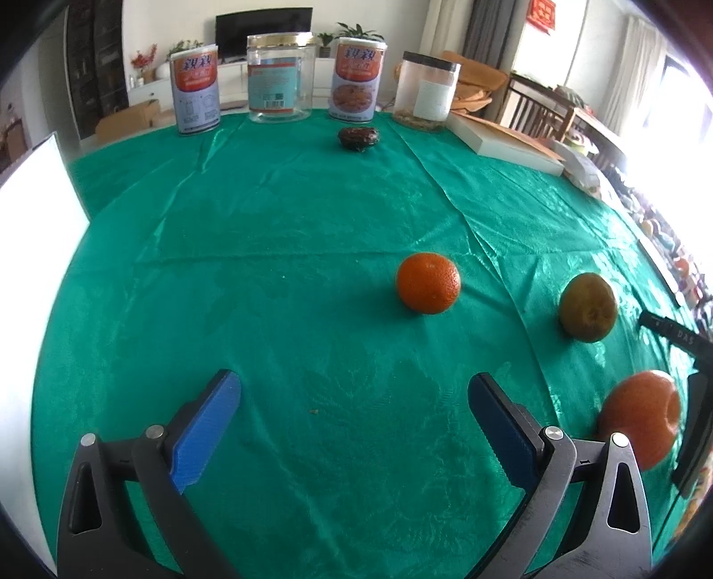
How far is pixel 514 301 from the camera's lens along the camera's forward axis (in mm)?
163

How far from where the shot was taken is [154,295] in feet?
0.428

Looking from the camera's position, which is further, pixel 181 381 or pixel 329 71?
pixel 329 71

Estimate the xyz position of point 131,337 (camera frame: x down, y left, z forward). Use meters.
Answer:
(0.024, 0.121, 0.113)

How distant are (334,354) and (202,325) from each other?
0.070 m

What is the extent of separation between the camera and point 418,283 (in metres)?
0.133

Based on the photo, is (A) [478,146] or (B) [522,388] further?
(A) [478,146]

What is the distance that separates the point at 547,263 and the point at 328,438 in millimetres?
218

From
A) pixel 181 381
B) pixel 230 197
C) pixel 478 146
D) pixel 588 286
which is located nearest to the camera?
pixel 181 381

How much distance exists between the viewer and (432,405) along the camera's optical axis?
0.117 metres

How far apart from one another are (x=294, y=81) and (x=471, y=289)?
1.024 feet

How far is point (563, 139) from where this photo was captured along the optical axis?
4.019 feet

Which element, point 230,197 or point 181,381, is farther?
point 230,197

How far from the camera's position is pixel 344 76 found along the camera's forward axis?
0.265 meters

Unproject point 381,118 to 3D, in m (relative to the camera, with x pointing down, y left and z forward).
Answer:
(-0.260, -0.042, 0.346)

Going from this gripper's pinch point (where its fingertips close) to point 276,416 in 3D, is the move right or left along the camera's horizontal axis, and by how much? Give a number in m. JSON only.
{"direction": "left", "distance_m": 0.033}

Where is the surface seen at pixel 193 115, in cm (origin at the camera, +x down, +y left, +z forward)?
(-22.5, 20.1, 24.8)

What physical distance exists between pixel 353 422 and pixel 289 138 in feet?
0.936

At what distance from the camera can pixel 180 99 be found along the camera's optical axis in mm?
224

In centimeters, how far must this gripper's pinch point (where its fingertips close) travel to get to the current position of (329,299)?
3.8

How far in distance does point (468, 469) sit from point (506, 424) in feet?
0.142

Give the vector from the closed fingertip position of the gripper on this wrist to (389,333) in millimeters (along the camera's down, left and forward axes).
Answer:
(-15, -19, 7)

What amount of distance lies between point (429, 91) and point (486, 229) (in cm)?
23.8

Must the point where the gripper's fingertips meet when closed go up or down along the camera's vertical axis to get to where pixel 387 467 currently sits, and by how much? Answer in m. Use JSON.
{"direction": "down", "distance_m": 0.038}

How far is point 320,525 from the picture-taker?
0.080 m

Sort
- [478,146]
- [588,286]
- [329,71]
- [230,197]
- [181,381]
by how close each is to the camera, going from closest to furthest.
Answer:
[181,381] < [588,286] < [230,197] < [478,146] < [329,71]

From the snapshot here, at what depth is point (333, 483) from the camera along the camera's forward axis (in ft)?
0.302
